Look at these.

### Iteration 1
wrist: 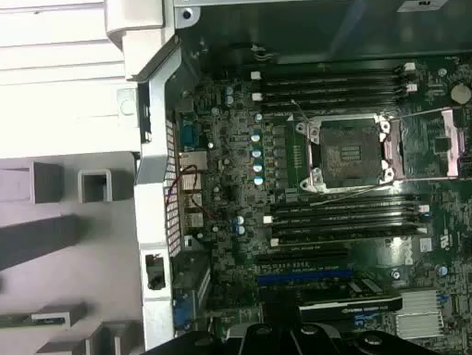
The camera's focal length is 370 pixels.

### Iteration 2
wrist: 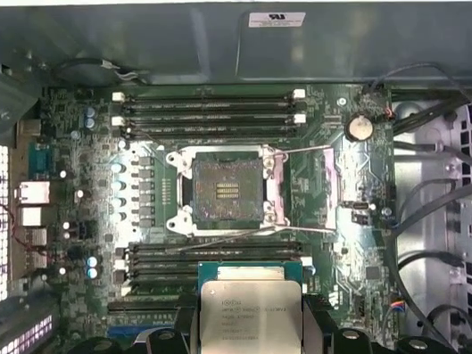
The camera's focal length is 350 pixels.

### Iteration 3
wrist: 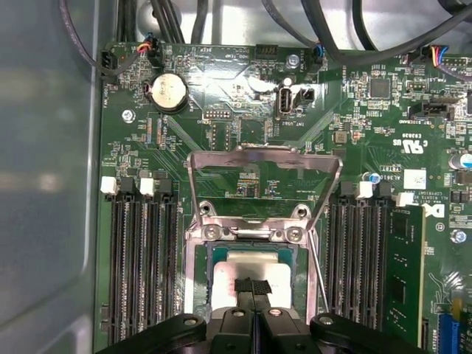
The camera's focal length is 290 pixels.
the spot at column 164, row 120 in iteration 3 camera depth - 172 mm
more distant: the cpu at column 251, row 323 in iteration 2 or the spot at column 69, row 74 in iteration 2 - the spot at column 69, row 74 in iteration 2
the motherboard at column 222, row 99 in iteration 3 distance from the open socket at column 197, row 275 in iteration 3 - 104 mm
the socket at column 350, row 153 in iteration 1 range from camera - 352 mm
